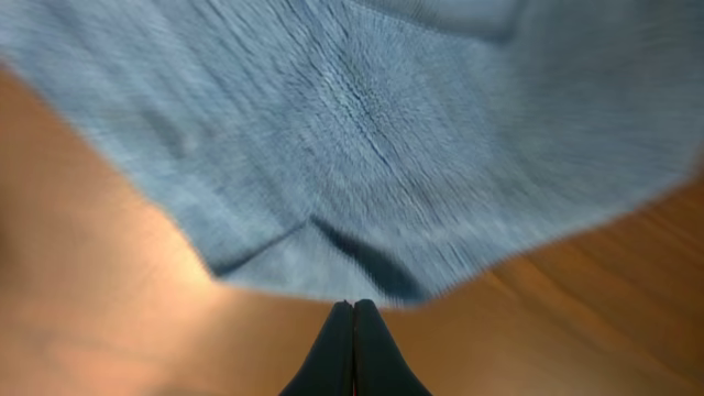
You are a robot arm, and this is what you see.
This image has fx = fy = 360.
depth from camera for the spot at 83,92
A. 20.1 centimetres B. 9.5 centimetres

A

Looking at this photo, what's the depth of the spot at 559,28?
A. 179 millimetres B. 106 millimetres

A

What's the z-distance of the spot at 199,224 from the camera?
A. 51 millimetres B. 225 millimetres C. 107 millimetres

B

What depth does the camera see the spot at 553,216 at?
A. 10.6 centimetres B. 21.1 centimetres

B

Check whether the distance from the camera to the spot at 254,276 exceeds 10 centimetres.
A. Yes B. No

A

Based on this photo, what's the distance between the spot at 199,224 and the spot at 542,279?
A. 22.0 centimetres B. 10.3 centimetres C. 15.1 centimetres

A

